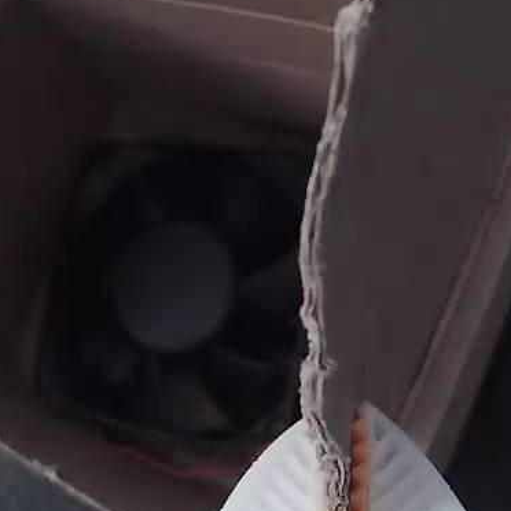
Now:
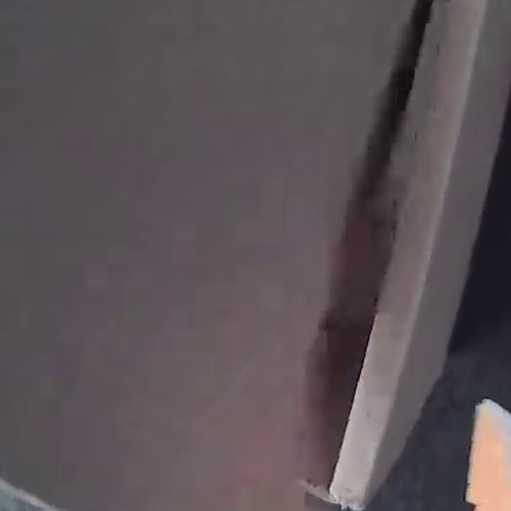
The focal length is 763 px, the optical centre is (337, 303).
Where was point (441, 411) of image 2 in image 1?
out of view
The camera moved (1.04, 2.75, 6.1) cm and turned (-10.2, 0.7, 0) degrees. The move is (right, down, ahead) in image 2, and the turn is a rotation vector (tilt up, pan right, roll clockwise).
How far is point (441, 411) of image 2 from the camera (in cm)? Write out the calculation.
Match in image 1: out of view, so can't triangulate
Depth ~ 20.9 cm
